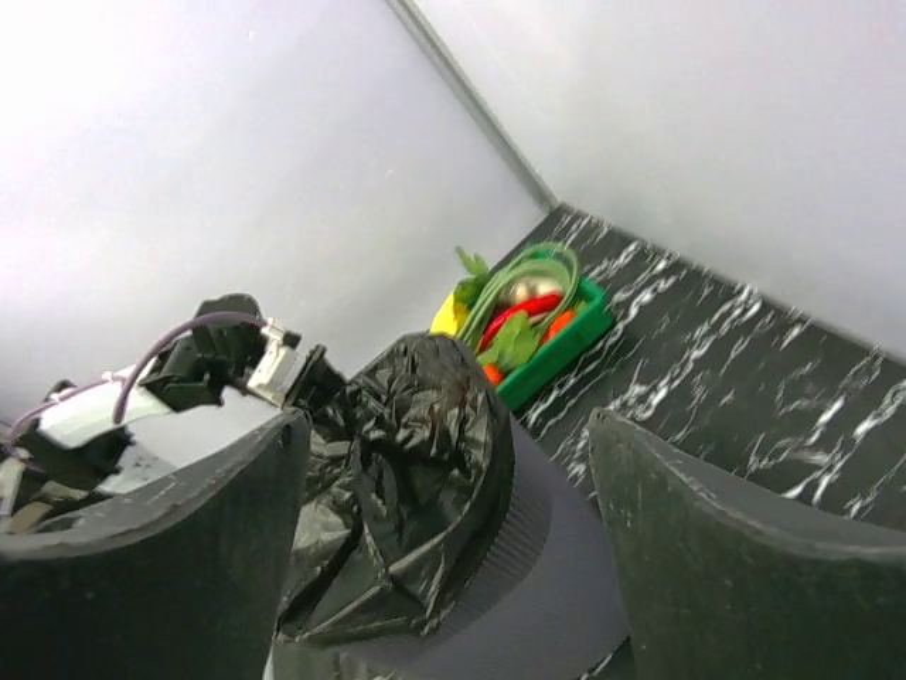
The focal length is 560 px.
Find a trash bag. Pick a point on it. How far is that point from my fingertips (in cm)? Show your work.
Where the fingertips would meet: pixel (452, 418), depth ≈ 14.9 cm
Trash bag: pixel (411, 468), depth ≈ 45.7 cm
Ahead = object depth - fingertip depth = 45.7 - 14.9 = 30.8 cm
Right of the fingertips ≈ -3.7 cm
Down from the fingertips ≈ 8.1 cm
Distance = √(ahead² + right² + down²) = √(30.8² + (-3.7)² + 8.1²) = 32.1 cm
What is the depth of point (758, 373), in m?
0.63
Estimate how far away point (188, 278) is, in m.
1.00
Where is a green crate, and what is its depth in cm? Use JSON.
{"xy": [524, 383], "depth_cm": 80.9}
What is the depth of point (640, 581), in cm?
10.6
